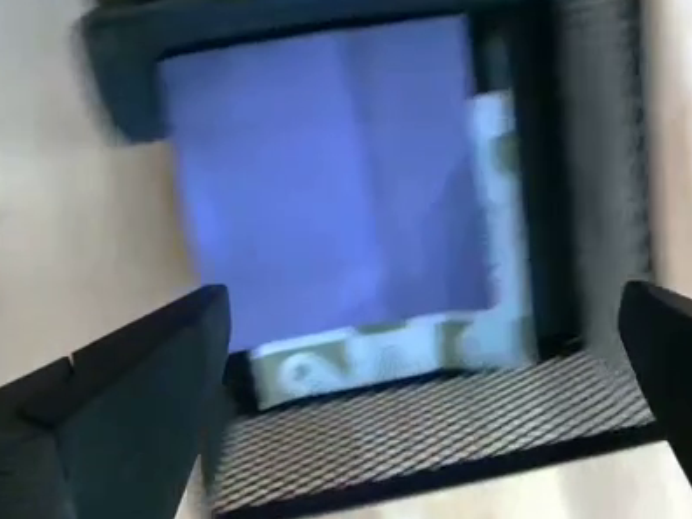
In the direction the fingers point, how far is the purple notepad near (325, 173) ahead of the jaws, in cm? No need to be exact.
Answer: 4 centimetres
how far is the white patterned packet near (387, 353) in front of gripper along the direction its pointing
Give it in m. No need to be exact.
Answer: 0.05 metres
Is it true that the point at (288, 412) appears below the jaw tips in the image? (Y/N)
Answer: Y
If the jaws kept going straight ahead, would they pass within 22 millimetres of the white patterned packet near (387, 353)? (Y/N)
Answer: N
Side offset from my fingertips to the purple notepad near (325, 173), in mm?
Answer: 24 millimetres to the left
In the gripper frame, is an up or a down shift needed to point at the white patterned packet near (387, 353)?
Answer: down
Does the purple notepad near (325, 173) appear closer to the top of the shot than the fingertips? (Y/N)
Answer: Y
